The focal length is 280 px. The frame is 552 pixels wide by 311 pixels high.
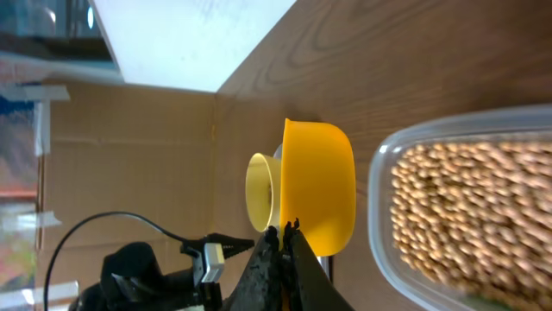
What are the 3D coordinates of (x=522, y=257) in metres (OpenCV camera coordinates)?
(0.139, 0.057, 0.155)

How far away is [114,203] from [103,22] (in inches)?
26.79

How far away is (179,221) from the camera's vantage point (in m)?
1.141

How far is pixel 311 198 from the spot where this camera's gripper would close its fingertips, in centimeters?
2.7

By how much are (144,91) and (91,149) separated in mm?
291

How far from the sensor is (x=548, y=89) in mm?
179

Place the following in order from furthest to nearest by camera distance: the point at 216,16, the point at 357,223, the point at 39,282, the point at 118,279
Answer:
the point at 39,282, the point at 216,16, the point at 118,279, the point at 357,223

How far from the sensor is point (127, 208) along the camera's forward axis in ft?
3.513

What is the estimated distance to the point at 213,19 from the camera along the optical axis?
599 millimetres

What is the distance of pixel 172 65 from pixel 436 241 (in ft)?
2.927

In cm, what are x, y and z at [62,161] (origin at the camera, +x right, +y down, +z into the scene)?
(-75.8, 2.6, 99.7)

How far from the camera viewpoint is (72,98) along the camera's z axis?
1012 mm

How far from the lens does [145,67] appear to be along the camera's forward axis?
0.918 metres

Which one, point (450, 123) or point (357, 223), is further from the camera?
point (357, 223)

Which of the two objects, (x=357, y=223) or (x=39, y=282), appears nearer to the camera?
(x=357, y=223)

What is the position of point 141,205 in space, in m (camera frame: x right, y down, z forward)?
(-0.517, 0.200, 1.089)

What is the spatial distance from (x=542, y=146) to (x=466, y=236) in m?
0.066

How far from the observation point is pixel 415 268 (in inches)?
7.81

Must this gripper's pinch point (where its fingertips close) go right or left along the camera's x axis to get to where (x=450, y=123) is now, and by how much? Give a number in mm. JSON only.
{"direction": "right", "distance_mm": 108}

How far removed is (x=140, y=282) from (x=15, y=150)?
3.031ft

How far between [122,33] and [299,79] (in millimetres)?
482

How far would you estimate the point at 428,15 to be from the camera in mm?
262

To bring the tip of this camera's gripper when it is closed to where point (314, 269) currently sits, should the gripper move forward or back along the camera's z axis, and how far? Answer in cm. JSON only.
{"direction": "back", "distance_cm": 2.7}

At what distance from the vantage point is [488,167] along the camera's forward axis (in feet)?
0.558

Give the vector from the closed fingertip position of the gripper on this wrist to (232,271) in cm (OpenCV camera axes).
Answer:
(-12.8, 33.3, 77.9)

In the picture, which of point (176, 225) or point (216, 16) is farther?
point (176, 225)

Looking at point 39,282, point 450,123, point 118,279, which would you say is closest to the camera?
point 450,123
